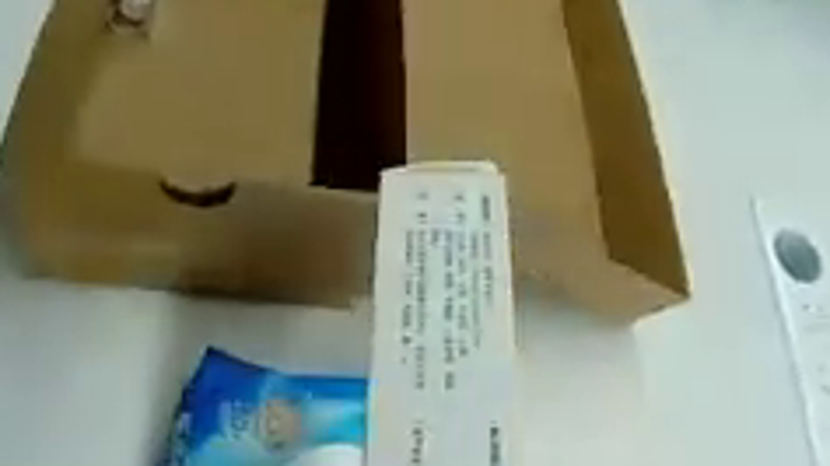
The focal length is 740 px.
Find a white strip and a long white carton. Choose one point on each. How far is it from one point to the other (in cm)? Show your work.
White strip: at (828, 464), depth ≈ 37.6 cm
Long white carton: at (436, 446), depth ≈ 12.2 cm
Difference across the image ≈ 24.5 cm
Depth difference = 37.6 - 12.2 = 25.4 cm
Straight-line distance = √(difference across the image² + depth difference²) = √(24.5² + 25.4²) = 35.3 cm
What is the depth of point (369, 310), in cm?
34.2
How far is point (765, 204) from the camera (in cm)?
46.7
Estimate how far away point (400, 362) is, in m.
0.132
